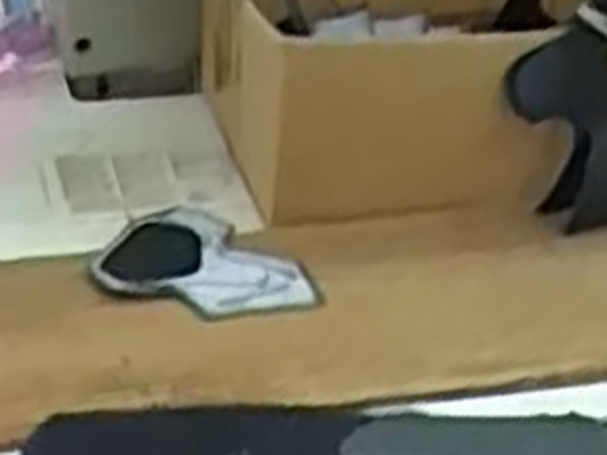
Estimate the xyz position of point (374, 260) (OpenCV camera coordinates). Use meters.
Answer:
(0.040, 0.018, 0.831)

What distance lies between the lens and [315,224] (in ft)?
2.83

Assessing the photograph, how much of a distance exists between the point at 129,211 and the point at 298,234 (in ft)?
0.34

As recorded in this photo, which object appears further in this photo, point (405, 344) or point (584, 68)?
point (584, 68)

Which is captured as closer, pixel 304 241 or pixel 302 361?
pixel 302 361

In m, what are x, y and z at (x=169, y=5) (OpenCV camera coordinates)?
(-0.093, -0.155, 0.981)

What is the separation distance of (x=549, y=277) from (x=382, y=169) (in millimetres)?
117

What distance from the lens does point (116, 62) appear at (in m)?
1.01

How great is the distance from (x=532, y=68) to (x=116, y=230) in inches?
10.16

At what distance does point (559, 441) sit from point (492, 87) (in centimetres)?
32.4

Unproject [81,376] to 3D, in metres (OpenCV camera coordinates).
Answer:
(-0.112, 0.075, 0.720)

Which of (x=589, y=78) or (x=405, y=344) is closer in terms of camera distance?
(x=405, y=344)

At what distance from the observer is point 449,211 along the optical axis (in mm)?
861

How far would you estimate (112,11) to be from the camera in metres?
0.98

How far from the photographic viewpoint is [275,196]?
86.2 cm

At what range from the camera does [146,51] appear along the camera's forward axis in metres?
1.01

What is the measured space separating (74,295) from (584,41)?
31.9 cm

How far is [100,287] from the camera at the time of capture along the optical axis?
2.569 feet

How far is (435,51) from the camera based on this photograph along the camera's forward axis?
2.690 ft

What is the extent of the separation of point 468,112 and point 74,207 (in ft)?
0.81

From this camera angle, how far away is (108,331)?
29.61 inches
